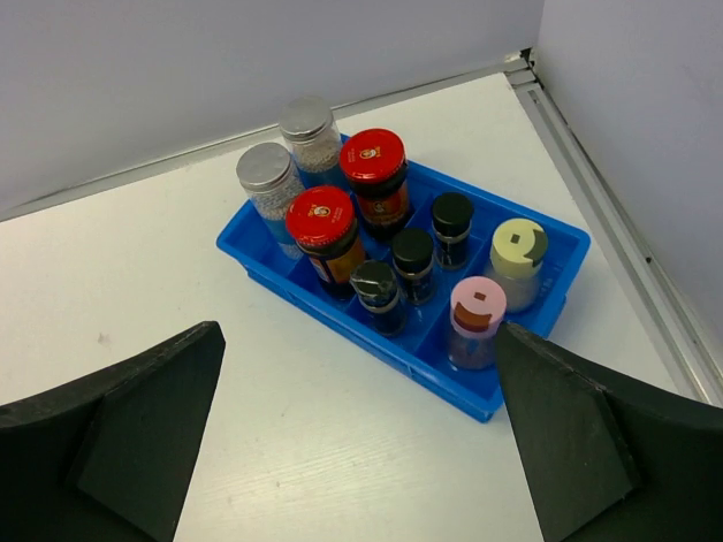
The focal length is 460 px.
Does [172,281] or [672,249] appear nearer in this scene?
[672,249]

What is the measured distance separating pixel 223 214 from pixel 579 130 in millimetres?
502

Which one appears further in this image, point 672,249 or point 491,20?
point 491,20

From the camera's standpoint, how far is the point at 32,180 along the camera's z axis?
0.710 meters

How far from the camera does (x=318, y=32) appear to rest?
0.596 meters

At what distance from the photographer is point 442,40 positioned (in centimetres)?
64.6

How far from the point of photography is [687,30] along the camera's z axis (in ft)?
1.276

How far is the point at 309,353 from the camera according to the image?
513 mm

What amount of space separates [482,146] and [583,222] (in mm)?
165

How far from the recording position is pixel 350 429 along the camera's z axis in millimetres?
466

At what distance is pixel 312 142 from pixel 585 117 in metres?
0.373

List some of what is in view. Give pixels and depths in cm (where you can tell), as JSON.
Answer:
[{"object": "metal rail", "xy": [613, 235], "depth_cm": 52.9}, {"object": "blue divided tray", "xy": [339, 326]}, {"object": "pink-lidded jar", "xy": [477, 302], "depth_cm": 38.5}, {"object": "cream-lidded jar", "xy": [519, 247], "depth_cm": 40.2}]

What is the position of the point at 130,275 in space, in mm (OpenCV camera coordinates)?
(-316, 6, 612)

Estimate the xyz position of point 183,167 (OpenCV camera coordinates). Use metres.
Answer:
(-0.274, -0.160, 0.692)

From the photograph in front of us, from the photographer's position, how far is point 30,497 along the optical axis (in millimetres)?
66

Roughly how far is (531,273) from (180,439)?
14.24 inches

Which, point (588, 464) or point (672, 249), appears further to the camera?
point (672, 249)

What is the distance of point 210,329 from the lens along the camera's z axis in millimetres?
141
